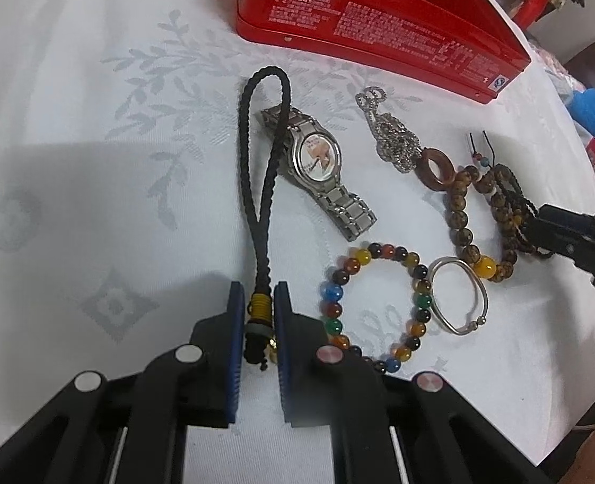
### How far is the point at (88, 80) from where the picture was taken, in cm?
About 13.7 cm from the camera.

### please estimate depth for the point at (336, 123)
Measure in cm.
Looks like 18.1 cm.

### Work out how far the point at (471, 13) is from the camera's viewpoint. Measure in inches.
It's about 9.8 in away.

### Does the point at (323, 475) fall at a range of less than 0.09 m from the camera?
No.

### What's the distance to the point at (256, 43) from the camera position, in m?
The camera is 0.182 m from the point at (256, 43).

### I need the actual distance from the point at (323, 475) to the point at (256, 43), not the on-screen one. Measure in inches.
My estimate is 9.7 in.

